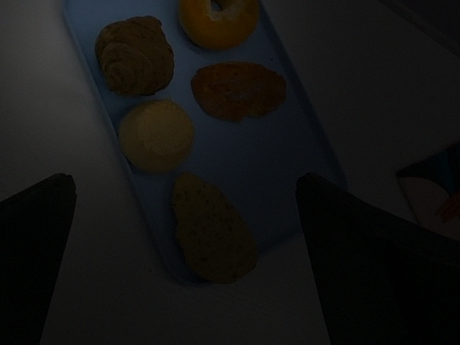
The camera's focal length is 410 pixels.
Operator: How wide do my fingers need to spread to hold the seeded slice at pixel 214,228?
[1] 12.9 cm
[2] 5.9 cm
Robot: 2
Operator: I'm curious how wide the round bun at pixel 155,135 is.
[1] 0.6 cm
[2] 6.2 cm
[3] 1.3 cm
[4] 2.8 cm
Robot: 2
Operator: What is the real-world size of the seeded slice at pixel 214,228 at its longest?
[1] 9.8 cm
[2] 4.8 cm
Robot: 1
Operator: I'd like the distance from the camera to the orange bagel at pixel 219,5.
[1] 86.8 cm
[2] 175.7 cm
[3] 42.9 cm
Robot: 3
